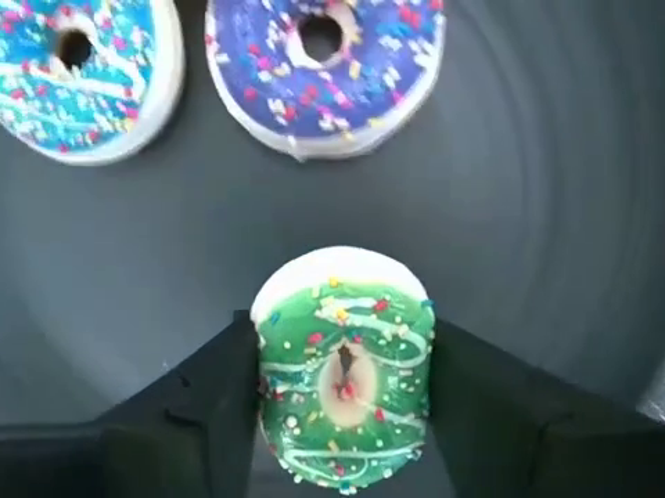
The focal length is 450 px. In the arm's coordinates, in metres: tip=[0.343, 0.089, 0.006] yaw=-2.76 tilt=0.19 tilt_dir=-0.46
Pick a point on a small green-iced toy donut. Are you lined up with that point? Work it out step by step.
Small green-iced toy donut: at (344, 363)
Where the gripper would land: (339, 328)
Error right in the image: about 0.002 m
Error up in the image: about 0.001 m
Image right, in the arm's axes = (cos(yaw), sin(yaw)) = (cos(-2.76), sin(-2.76)) = (-0.928, -0.372)
Image up, in the arm's axes = (-sin(yaw), cos(yaw)) = (0.372, -0.928)
Move = error right * image right + error up * image up = 0.002 * (-0.928, -0.372) + 0.001 * (0.372, -0.928) = (-0.001, -0.002) m
Target = tip + move = (0.343, 0.089) + (-0.001, -0.002) = (0.342, 0.087) m
Length of the move = sqrt((-0.001)^2 + (-0.002)^2) = 0.002 m
Lined up (within 0.02 m)? 0.002 < 0.02, so yes
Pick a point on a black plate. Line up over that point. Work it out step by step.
Black plate: at (571, 277)
Where the gripper would land: (339, 328)
Error right in the image: about 0.052 m
Error up in the image: about 0.015 m
Image right, in the arm's axes = (cos(yaw), sin(yaw)) = (cos(-2.76), sin(-2.76)) = (-0.928, -0.372)
Image up, in the arm's axes = (-sin(yaw), cos(yaw)) = (0.372, -0.928)
Move = error right * image right + error up * image up = 0.052 * (-0.928, -0.372) + 0.015 * (0.372, -0.928) = (-0.043, -0.033) m
Target = tip + move = (0.343, 0.089) + (-0.043, -0.033) = (0.300, 0.056) m
Length of the move = sqrt((-0.043)^2 + (-0.033)^2) = 0.054 m
Lined up already (within 0.02 m)? 0.054 >= 0.02, so no
